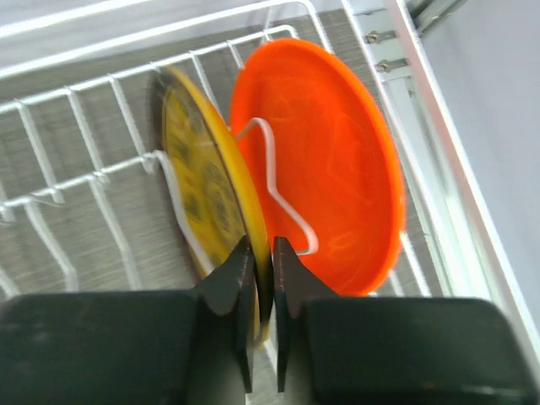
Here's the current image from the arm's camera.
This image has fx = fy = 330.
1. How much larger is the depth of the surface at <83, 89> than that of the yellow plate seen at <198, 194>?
1.7 inches
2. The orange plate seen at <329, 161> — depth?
6.6 inches
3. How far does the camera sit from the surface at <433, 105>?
6.7 inches
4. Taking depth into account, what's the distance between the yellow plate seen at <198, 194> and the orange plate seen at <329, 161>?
3.1 inches
